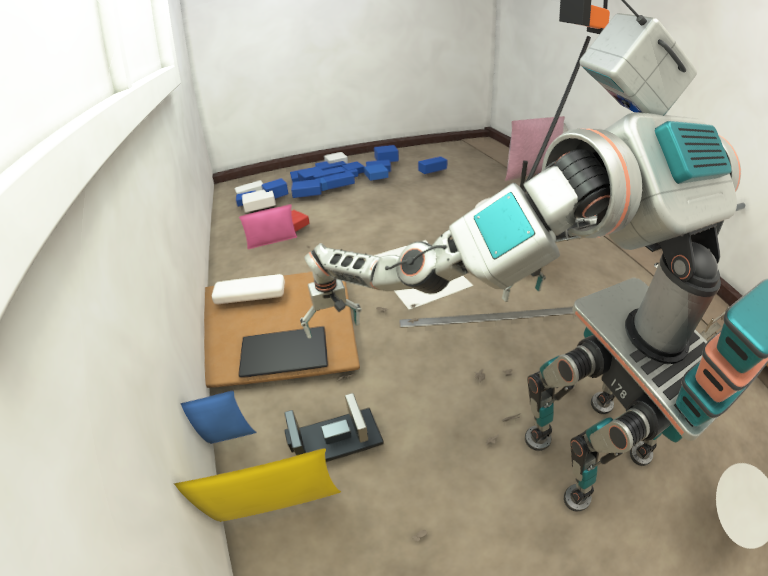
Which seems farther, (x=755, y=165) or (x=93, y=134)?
(x=755, y=165)

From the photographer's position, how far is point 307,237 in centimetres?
225.9

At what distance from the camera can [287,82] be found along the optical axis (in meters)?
2.798

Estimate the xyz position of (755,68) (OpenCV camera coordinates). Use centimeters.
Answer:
(190.8, -112.8, 109.1)

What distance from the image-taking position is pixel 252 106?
2818 mm

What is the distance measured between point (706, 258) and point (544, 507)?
0.871m

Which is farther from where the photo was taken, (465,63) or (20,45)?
(465,63)

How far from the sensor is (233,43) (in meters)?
2.441

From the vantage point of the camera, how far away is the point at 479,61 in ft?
10.491

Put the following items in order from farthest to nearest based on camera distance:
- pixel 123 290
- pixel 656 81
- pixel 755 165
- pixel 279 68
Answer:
pixel 279 68, pixel 755 165, pixel 123 290, pixel 656 81

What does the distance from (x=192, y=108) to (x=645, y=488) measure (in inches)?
131.79

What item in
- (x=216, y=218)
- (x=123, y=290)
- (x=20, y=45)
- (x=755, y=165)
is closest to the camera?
(x=20, y=45)

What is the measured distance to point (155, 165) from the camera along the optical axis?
1.302 metres

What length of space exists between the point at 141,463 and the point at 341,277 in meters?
0.667

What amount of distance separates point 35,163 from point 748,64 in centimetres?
270.3

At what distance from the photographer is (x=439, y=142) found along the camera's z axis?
11.521 ft

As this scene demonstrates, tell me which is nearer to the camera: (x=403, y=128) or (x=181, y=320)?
(x=181, y=320)

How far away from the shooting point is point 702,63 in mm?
1393

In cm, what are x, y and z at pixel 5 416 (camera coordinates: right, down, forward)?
(-48.3, 16.4, 30.5)

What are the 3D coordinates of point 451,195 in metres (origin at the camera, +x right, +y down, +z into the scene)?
(0.471, -0.645, 2.624)

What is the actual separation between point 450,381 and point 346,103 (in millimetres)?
2621

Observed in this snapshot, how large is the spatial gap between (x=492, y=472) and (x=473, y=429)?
17.7 cm

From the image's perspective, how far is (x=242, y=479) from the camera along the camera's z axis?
2.731 ft
